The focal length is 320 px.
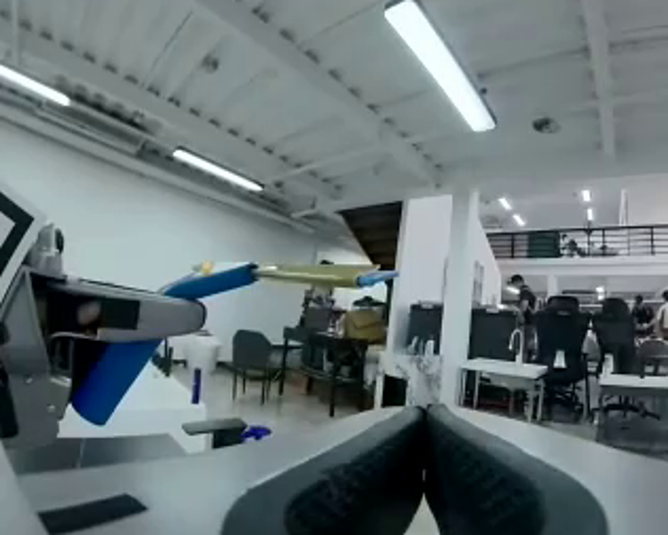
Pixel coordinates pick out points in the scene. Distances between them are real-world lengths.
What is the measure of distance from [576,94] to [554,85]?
220 millimetres

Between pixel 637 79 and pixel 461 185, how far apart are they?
2233 millimetres

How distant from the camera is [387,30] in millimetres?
1902

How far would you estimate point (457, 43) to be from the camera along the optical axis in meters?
1.834

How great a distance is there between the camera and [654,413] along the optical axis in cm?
189.2

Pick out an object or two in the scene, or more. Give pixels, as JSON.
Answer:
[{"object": "squeegee", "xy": [117, 375]}]

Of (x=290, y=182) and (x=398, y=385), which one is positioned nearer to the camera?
(x=398, y=385)

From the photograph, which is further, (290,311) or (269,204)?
(290,311)

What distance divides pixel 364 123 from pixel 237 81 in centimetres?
129.8

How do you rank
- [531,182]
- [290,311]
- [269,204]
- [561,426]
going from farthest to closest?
[290,311]
[269,204]
[531,182]
[561,426]

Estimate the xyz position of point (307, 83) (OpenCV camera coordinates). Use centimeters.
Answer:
(-27.0, -147.1, 240.7)

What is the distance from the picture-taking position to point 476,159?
3.391m

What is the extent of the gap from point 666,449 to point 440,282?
12.330 ft

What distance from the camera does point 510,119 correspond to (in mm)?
2483

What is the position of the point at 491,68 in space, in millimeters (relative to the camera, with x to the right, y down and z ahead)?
(1128, -1534, 1963)

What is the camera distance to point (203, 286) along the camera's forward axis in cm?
26.2

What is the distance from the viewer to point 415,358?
3.075 m

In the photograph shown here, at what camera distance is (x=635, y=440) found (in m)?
1.842
